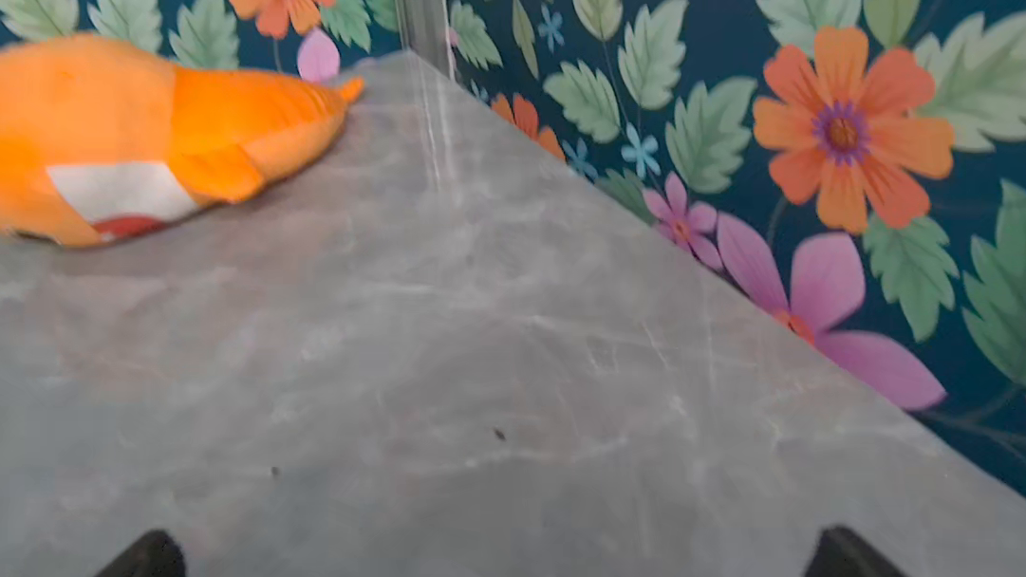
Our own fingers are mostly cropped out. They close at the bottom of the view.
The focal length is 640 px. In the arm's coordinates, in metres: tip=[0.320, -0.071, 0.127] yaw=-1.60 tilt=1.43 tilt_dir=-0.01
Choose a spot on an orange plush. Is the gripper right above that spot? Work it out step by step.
Orange plush: at (120, 142)
Spot straight below the gripper: below the image
Offset right in the image: about -0.179 m
Offset up in the image: about 0.217 m
Image right, in the arm's axes = (cos(yaw), sin(yaw)) = (cos(-1.60), sin(-1.60)) = (-0.029, -1.000)
Image up, in the arm's axes = (-sin(yaw), cos(yaw)) = (1.000, -0.029)
Move = offset right * image right + offset up * image up = -0.179 * (-0.029, -1.000) + 0.217 * (1.000, -0.029) = (0.222, 0.173) m
New position = tip + move = (0.320, -0.071) + (0.222, 0.173) = (0.542, 0.102) m
Distance to move = sqrt(0.222^2 + 0.173^2) = 0.281 m
Lined up (within 0.02 m)? 0.281 >= 0.02, so no
